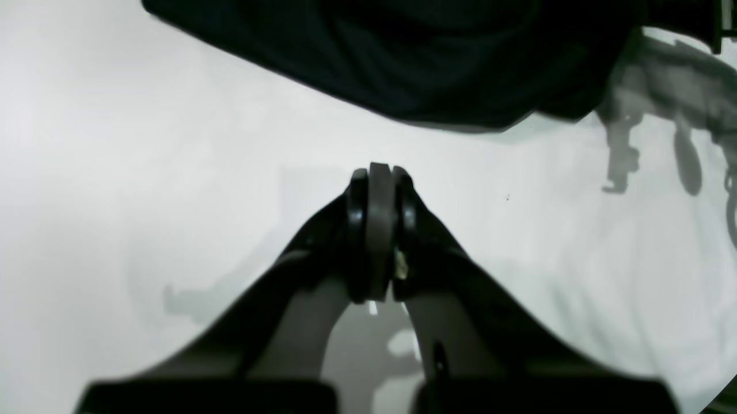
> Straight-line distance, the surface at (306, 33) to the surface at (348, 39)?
Around 1.1 in
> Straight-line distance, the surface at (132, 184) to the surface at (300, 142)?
Around 4.3 in
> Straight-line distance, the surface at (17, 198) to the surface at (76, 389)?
Around 4.9 in
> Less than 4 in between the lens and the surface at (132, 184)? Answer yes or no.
No
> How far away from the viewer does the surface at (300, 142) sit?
Around 8.0 in
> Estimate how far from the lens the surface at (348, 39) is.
Around 8.1 in
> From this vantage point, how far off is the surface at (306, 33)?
Around 8.1 in
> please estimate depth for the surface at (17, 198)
Around 7.5 in
